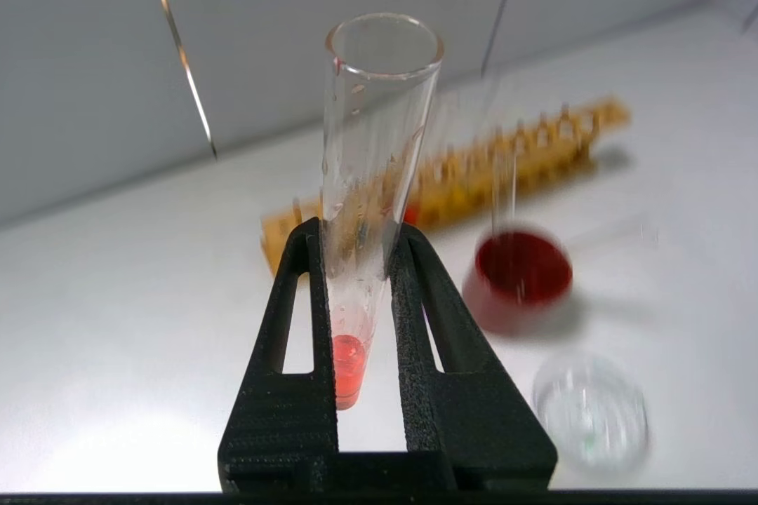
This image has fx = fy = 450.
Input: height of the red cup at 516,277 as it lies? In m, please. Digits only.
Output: 0.087
